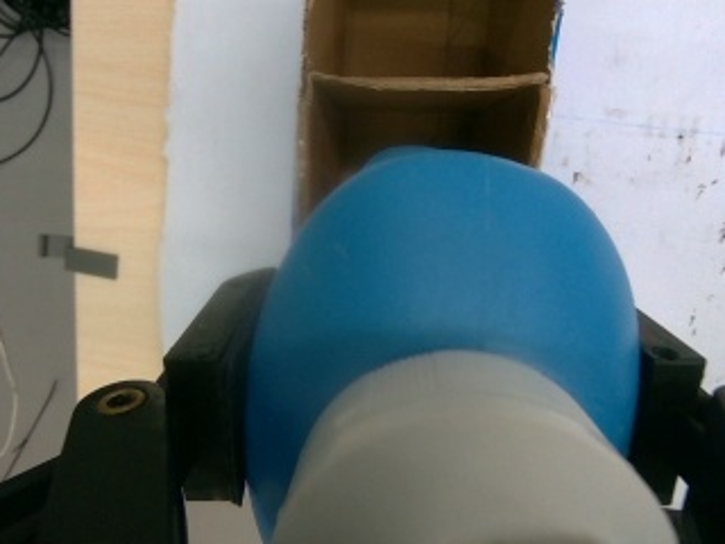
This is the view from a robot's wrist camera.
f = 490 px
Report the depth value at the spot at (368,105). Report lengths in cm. 29.6
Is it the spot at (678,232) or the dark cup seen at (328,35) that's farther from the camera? Not found.
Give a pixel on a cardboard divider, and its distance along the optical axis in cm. (424,87), 19.8 centimetres
